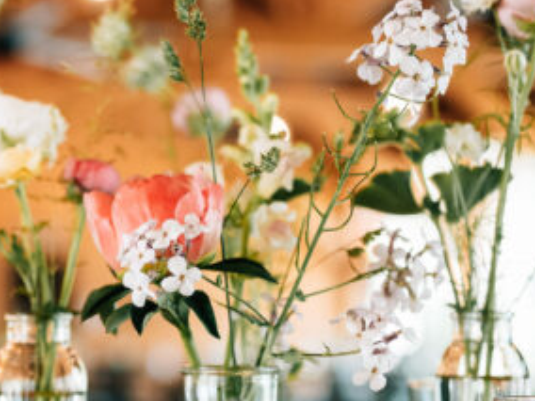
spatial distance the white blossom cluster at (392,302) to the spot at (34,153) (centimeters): 19.0
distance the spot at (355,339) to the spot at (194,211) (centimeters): 10.0
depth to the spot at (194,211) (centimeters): 89.7
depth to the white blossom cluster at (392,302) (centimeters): 92.3
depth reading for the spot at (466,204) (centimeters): 101.7
